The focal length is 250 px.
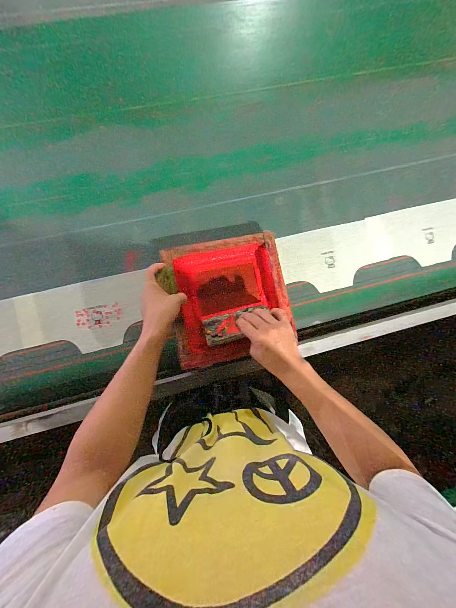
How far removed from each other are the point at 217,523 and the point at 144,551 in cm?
6.4

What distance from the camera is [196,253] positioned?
21.60 inches

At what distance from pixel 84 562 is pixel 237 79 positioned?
905 millimetres

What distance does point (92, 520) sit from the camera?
24.5 centimetres

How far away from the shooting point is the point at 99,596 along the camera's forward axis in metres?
0.174

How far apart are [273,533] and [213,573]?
0.193 feet

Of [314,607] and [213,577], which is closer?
[314,607]

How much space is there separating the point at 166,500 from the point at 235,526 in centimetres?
7.5

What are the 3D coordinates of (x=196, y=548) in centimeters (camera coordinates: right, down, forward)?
(-2.6, 20.1, 20.5)

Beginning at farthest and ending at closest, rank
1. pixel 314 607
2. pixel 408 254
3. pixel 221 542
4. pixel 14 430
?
pixel 408 254 > pixel 14 430 > pixel 221 542 > pixel 314 607

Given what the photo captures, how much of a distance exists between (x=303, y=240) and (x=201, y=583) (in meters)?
0.599

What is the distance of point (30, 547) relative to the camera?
22.2 cm

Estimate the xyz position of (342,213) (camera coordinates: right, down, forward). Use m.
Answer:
(0.303, -0.239, 0.662)

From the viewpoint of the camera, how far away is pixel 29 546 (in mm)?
222

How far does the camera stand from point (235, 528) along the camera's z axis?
0.222 m

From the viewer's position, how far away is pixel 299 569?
186 millimetres

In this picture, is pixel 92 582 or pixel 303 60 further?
pixel 303 60

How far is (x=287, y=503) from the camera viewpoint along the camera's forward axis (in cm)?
24.6

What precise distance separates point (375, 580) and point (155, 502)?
7.51 inches

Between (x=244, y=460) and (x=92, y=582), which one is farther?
(x=244, y=460)

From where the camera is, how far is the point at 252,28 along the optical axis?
642 millimetres

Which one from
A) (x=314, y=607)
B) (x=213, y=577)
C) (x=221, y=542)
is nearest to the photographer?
(x=314, y=607)

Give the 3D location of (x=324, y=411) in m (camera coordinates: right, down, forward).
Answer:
(0.161, 0.179, 0.415)
